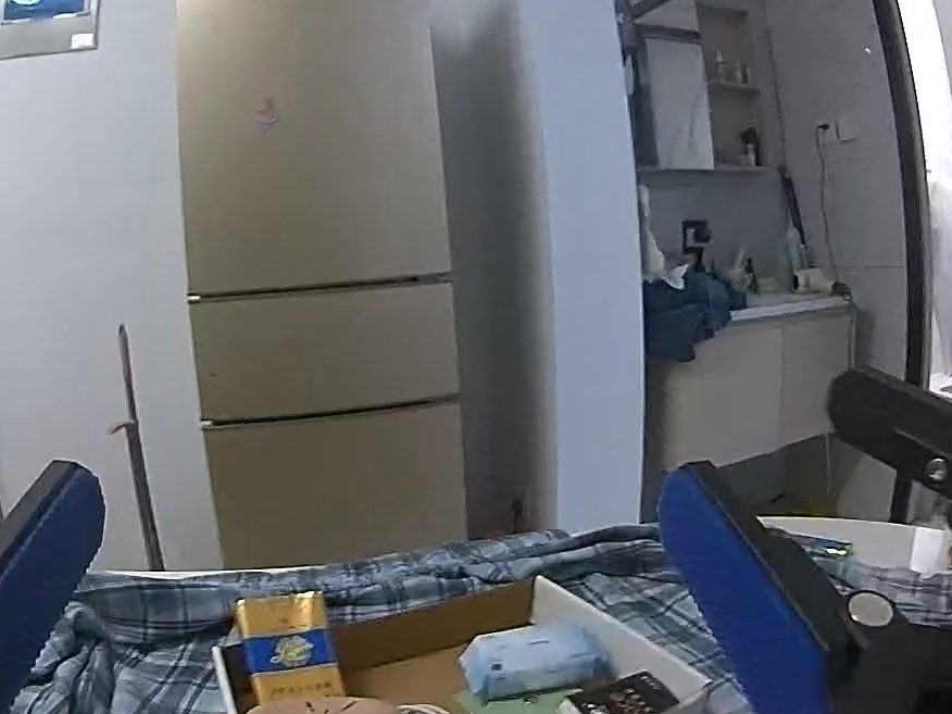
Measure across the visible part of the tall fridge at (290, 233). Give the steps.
Real span ≈ 52.0 cm
Edge pixels: (185, 240), (446, 223)
Apparent span = √((446 - 185)² + (240 - 223)²) = 262 px
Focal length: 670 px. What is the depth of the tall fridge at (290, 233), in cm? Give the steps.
Distance = focal length × real span / apparent span = 670 × 52.0 / 262 = 133.0 cm
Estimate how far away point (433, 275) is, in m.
1.35
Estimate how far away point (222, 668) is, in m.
0.34
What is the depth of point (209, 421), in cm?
126.5
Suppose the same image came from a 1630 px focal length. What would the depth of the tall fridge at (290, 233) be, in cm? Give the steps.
Distance = focal length × real span / apparent span = 1630 × 52.0 / 262 = 323.5 cm
